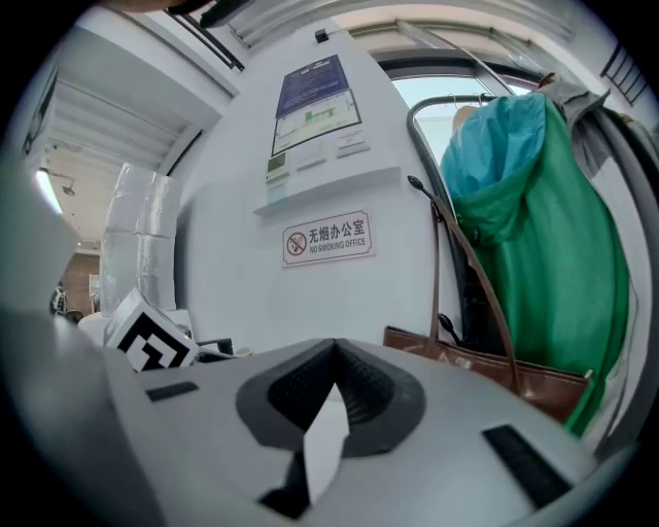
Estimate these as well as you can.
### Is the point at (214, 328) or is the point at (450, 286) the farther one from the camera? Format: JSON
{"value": "point at (214, 328)"}

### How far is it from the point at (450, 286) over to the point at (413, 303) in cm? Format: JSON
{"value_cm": 8.2}

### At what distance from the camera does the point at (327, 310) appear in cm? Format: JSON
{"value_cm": 36.8}

